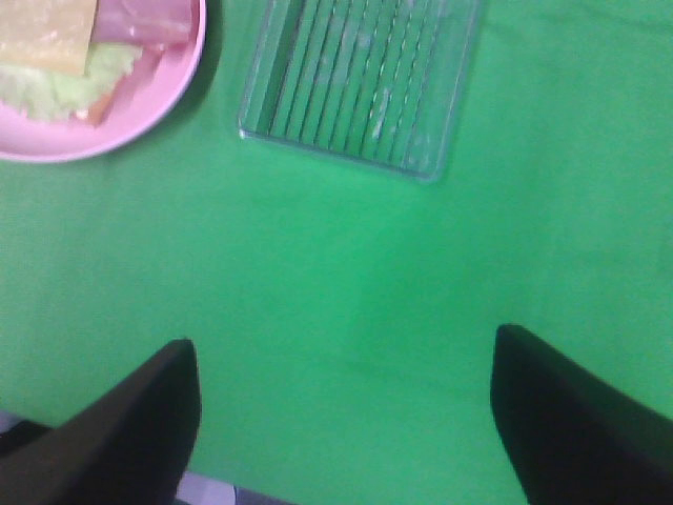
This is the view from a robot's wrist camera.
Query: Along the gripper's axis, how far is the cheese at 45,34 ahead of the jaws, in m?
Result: About 0.262 metres, forward only.
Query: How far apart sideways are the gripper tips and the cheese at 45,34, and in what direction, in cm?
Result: Maybe 17.9 centimetres to the left.
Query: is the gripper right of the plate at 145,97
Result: yes
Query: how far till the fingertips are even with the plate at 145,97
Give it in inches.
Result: About 10.6 inches along the axis.
